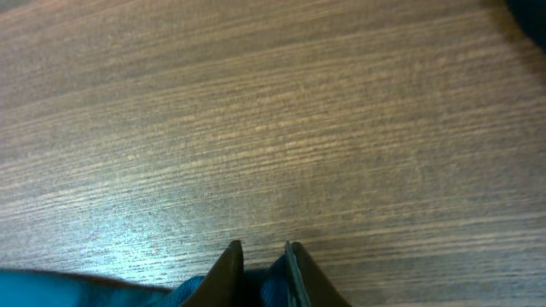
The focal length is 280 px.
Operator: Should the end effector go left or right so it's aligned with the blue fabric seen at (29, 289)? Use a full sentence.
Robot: Relative to my fingers, the blue fabric seen at (29, 289) is on my left.
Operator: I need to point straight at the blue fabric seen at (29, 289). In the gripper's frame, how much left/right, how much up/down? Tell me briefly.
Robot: Shift 12.0 cm to the left and 4.8 cm down.
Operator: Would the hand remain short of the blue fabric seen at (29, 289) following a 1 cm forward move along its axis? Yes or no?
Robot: yes
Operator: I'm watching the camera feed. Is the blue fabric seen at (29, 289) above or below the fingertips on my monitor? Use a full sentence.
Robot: In the 2D image, the blue fabric seen at (29, 289) is below the fingertips.
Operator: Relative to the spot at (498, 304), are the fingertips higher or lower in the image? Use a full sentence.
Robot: The fingertips are higher in the image.
